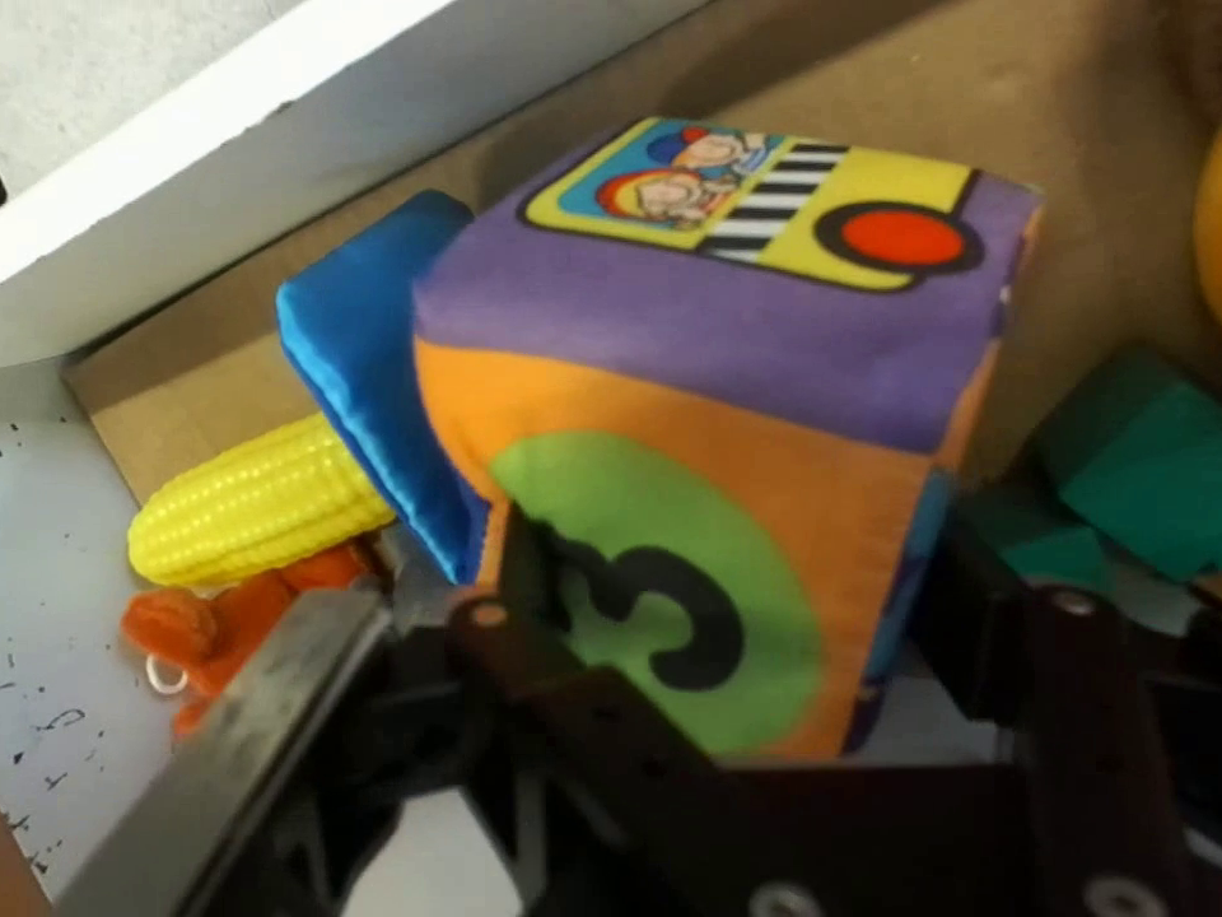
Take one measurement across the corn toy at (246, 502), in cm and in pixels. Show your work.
Actual size ≈ 3.2 cm
Edge pixels: (224, 451), (274, 568)
Size in pixels = √((274 - 224)² + (568 - 451)²) = 127 px
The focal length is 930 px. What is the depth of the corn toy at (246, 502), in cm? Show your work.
Depth = focal length · actual size / size in pixels = 930 · 3.2 / 127 = 23.4 cm
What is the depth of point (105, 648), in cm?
24.9
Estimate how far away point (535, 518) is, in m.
0.142
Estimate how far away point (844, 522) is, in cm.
12.3
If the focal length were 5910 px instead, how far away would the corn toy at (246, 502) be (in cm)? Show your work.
Depth = focal length · actual size / size in pixels = 5910 · 3.2 / 127 = 148.9 cm
